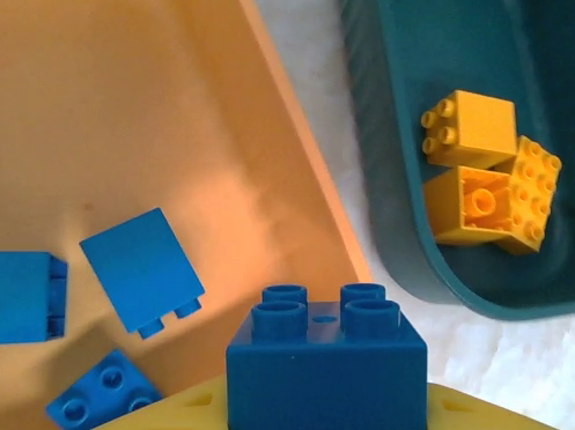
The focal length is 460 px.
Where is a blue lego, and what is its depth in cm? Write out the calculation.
Pixel: (326, 383)
Edges: (228, 398), (426, 398)
Apparent size = 426 − 228 = 198 px
True size ≈ 3.1 cm
Distance = focal length × true size ÷ apparent size = 460 × 3.1 ÷ 198 = 7.2 cm
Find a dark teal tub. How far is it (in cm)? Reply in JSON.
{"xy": [530, 32], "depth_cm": 30.7}
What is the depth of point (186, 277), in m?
0.177
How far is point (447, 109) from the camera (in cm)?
24.4
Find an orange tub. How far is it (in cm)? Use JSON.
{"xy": [128, 90], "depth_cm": 21.3}
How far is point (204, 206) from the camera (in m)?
0.216
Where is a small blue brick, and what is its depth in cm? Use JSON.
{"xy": [113, 388], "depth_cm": 16.9}
